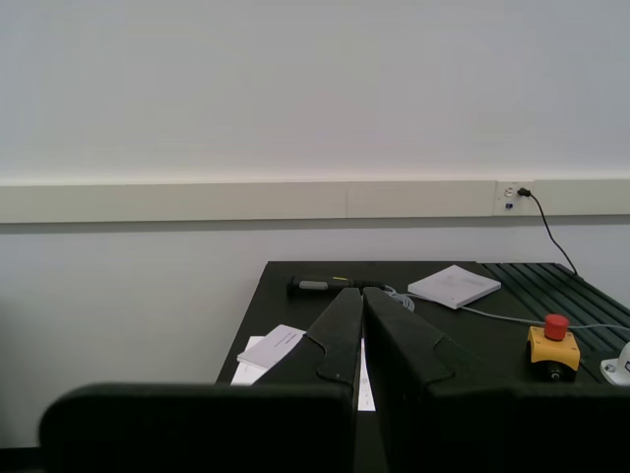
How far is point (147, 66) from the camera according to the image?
1088 mm

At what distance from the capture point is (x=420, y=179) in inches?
47.20

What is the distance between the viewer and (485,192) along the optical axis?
120.6 centimetres

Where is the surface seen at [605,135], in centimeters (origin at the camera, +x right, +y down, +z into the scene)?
(86.3, -31.3, 116.6)

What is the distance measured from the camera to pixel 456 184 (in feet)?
3.927

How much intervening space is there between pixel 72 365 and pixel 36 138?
0.801m

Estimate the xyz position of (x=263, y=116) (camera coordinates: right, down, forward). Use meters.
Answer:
(-0.181, -0.356, 1.135)

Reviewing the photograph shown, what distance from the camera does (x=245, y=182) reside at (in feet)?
3.880

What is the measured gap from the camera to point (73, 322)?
4.386 feet

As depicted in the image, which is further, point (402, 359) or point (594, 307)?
point (594, 307)

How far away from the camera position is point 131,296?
1.314 meters

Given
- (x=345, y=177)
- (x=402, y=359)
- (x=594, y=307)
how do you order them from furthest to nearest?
1. (x=345, y=177)
2. (x=594, y=307)
3. (x=402, y=359)

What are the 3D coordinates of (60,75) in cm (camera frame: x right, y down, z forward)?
(-76.0, -46.6, 109.3)

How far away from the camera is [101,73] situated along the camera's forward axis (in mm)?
1092

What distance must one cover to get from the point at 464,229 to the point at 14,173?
1.436m

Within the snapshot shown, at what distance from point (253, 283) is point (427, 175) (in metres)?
0.672

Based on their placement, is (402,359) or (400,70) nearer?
(402,359)

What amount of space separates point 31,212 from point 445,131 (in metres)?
1.317

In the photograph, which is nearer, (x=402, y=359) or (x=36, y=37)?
(x=402, y=359)

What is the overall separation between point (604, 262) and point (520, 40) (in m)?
0.789

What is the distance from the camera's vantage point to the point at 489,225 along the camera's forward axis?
1271mm

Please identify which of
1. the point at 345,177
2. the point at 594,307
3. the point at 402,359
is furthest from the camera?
the point at 345,177

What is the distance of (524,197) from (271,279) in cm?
83.4
